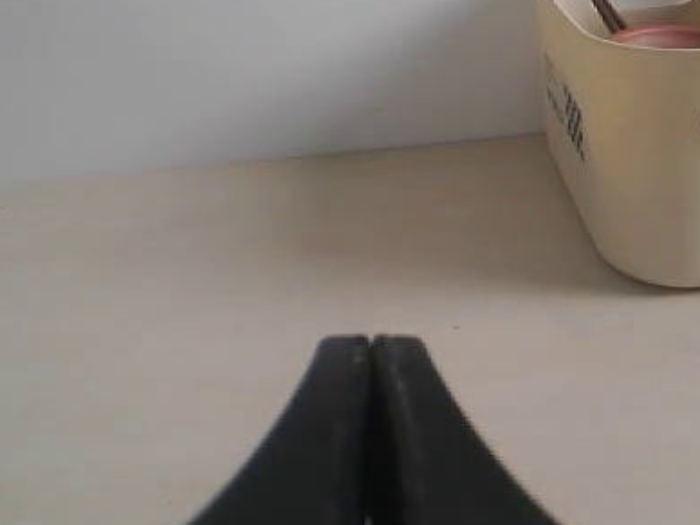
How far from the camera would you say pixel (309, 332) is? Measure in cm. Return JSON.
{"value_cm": 49.2}
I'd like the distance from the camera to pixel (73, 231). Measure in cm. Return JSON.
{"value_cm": 62.5}
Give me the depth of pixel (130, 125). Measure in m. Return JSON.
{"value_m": 0.666}
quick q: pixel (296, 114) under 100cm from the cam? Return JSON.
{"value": true}
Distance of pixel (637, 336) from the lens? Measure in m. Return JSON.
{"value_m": 0.453}
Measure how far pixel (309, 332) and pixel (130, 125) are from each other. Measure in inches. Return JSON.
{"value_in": 10.5}
